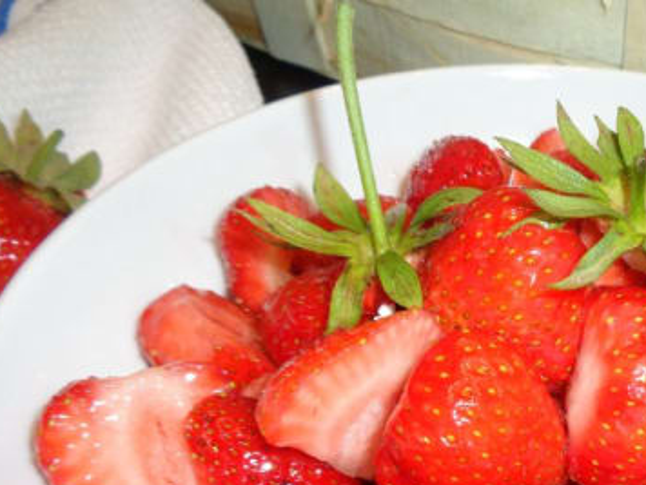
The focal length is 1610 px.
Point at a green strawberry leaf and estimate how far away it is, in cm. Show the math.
Position in the image: (599, 258)
Endpoints: (552, 287), (632, 233)
Apparent size = √((632 - 552)² + (287 - 233)²) = 97 px
Actual size ≈ 1.5 cm
Depth = focal length · actual size / apparent size = 1610 · 1.5 / 97 = 24.9 cm
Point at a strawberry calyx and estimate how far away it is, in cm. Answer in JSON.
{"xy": [637, 198], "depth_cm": 25.6}
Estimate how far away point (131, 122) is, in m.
0.36
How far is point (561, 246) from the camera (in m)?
0.26
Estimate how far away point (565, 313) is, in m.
0.26
